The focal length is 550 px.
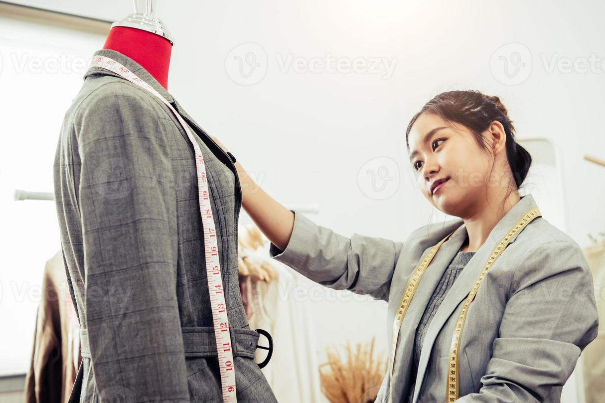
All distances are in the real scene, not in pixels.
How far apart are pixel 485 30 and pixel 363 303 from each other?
1.70 metres

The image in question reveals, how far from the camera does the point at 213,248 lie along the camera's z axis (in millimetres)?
931

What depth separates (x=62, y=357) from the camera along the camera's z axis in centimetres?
178

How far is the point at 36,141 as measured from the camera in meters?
2.37

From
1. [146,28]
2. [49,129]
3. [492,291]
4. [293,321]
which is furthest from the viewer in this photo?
[49,129]

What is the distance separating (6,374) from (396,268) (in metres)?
1.62

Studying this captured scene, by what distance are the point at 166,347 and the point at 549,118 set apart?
2.78m

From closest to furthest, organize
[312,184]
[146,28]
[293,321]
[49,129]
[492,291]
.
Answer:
[146,28], [492,291], [293,321], [49,129], [312,184]

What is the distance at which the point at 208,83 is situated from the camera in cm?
271

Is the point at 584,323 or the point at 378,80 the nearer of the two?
the point at 584,323

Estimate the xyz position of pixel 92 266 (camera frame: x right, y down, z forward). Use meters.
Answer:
(-0.31, 0.10, 0.80)

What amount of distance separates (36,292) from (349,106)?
73.8 inches

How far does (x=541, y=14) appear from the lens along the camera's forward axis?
3.06 m

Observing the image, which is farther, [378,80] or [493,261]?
[378,80]

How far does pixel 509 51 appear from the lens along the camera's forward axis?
3088 mm

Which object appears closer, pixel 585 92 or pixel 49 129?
pixel 49 129

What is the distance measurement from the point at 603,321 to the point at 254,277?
1.49 m

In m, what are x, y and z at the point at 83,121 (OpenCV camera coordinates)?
(-0.35, -0.13, 0.86)

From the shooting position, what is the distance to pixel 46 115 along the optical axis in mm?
2400

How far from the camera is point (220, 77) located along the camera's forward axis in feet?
9.01

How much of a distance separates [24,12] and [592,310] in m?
2.35

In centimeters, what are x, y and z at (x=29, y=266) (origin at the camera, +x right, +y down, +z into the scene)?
(-116, 27, 230)

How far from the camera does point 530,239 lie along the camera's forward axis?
1331 mm
